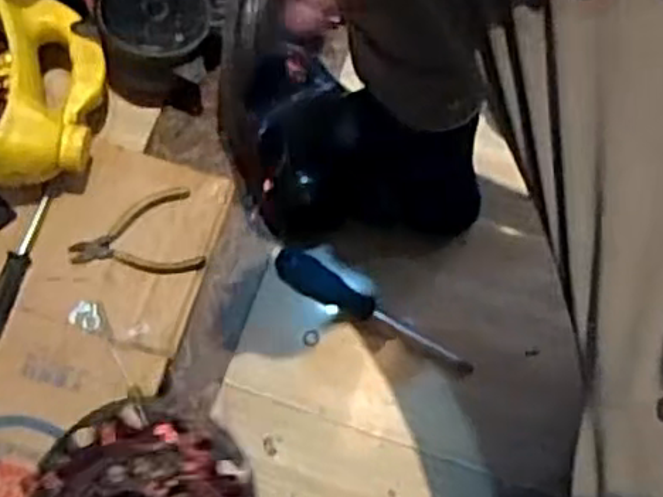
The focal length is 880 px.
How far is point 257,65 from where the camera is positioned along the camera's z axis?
816 mm

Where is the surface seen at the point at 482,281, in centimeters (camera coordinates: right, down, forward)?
(14.1, 3.0, 82.1)

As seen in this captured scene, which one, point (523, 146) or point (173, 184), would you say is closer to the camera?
point (523, 146)

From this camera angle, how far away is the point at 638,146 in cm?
43.5

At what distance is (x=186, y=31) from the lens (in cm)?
81.5

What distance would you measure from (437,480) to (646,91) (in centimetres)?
43.8

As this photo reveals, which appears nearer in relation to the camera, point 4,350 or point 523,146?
point 523,146

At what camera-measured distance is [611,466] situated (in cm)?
41.8

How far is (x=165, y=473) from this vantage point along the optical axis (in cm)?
31.1

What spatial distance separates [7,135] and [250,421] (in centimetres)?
31.8

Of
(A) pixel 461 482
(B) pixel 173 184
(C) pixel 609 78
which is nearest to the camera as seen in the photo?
(C) pixel 609 78

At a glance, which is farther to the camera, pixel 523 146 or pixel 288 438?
pixel 288 438

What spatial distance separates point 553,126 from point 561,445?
1.355 ft

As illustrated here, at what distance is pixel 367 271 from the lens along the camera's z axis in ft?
2.692

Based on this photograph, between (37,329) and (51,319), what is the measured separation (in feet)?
0.048

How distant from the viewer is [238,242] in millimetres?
835

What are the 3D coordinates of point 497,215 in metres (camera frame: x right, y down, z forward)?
(0.158, -0.031, 0.832)

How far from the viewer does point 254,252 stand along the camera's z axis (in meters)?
0.837

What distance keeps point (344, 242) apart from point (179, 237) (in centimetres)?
15.4

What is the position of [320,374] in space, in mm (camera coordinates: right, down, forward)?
(-9, 113, 796)

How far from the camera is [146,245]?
81.7 cm

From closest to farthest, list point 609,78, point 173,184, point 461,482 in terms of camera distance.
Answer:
1. point 609,78
2. point 461,482
3. point 173,184

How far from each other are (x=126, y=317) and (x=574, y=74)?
0.497 m
